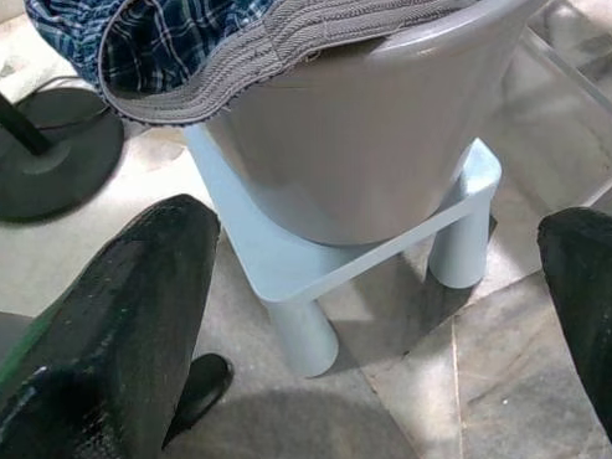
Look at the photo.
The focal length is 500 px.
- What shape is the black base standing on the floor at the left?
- It is a flat, round disc.
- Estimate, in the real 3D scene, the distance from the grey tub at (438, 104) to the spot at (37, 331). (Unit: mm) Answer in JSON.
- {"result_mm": 260}
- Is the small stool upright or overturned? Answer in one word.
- Upright
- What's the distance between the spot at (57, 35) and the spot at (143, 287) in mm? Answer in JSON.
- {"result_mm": 213}
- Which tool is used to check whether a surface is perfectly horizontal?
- A spirit level
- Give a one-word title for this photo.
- Laundry
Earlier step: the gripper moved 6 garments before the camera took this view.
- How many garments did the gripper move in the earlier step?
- 6 garments
